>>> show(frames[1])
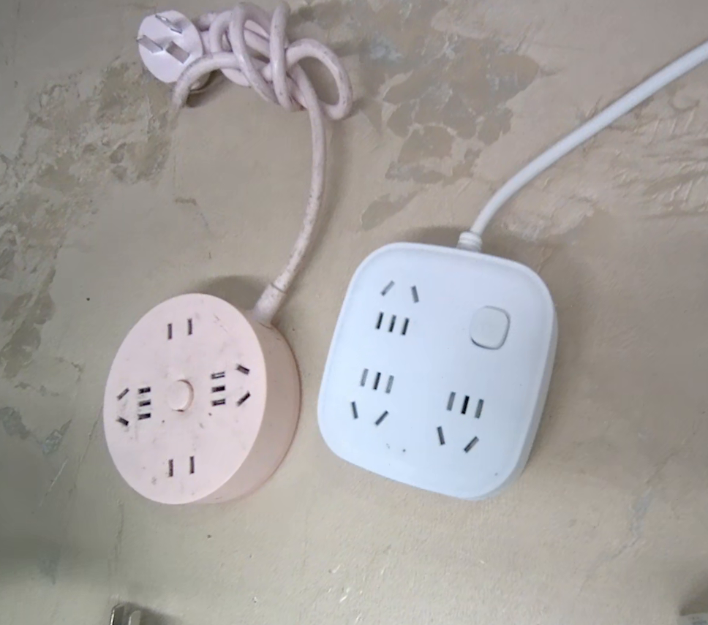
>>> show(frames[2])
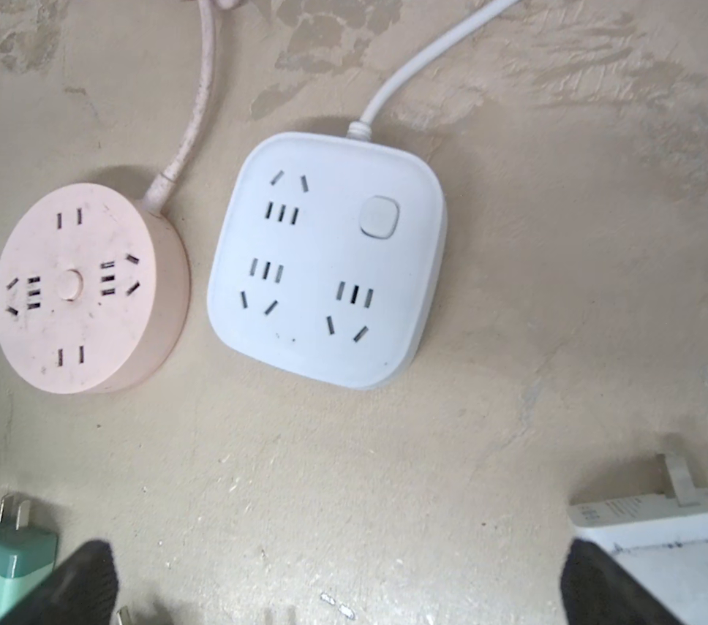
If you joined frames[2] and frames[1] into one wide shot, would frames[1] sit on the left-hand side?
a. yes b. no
a

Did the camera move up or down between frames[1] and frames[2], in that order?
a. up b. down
b

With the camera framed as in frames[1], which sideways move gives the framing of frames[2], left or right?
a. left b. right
b

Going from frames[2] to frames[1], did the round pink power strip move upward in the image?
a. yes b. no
b

